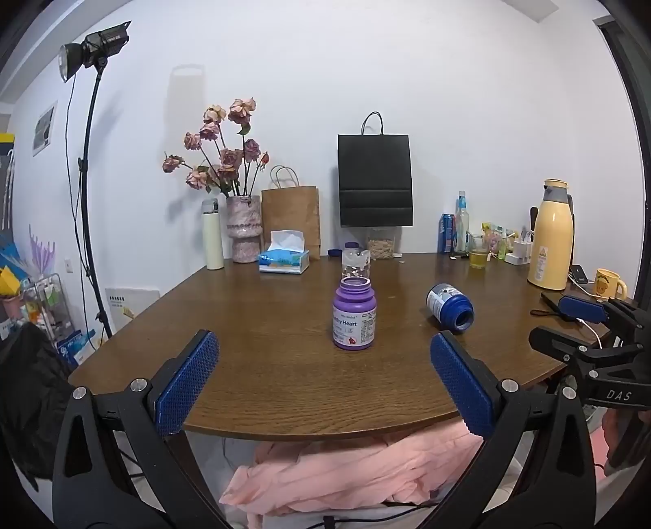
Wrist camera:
**Question:** the surface at (206, 226) or the surface at (289, 139) nearer to camera
**Answer:** the surface at (206, 226)

**Question:** How far is the surface at (512, 135) from where the picture was taken?
**Answer:** 876 mm

**Question:** between the surface at (172, 322) and the surface at (175, 147) which is further from camera
**Answer:** the surface at (175, 147)

